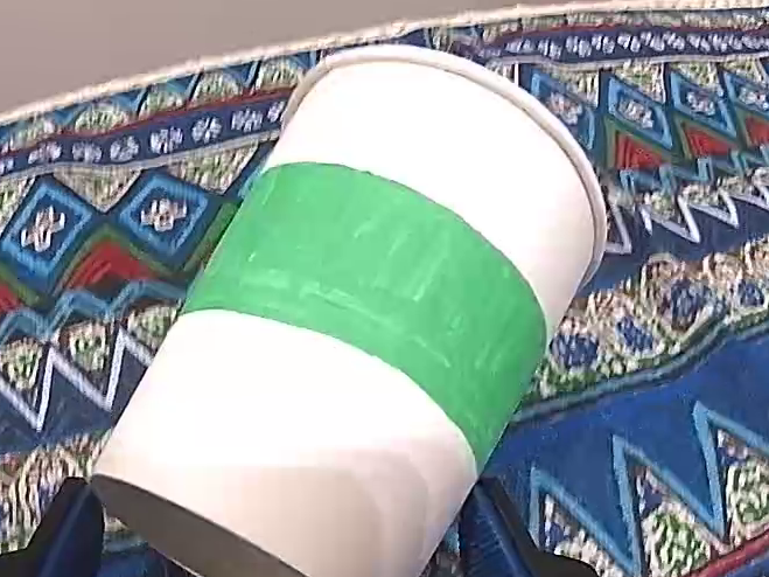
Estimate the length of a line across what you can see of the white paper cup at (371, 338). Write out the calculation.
Physical size ≈ 5.5 cm
Opposite edges: (215, 252), (510, 415)
Size in pixels = sqrt((510 - 215)^2 + (415 - 252)^2) = 337 px
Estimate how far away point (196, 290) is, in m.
0.115
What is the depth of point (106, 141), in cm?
24.2
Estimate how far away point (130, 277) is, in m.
0.193
